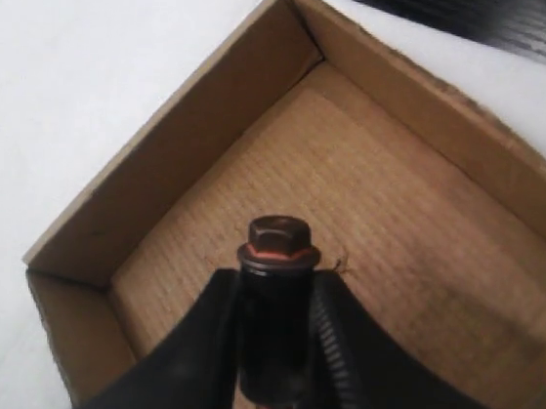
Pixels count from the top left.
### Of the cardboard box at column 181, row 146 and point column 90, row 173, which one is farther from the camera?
Point column 90, row 173

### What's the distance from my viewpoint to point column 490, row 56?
7.3 inches

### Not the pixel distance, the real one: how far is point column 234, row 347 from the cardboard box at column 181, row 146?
4.6 inches

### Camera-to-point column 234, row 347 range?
4.2 inches

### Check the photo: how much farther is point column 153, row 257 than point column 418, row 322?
2.2 inches

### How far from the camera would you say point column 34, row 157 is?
11.3 inches

